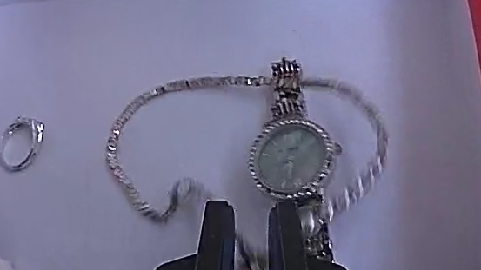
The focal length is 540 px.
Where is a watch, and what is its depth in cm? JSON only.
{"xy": [292, 156], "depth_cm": 14.7}
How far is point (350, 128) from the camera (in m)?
0.160
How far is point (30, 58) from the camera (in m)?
0.203
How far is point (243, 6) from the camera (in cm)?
19.7
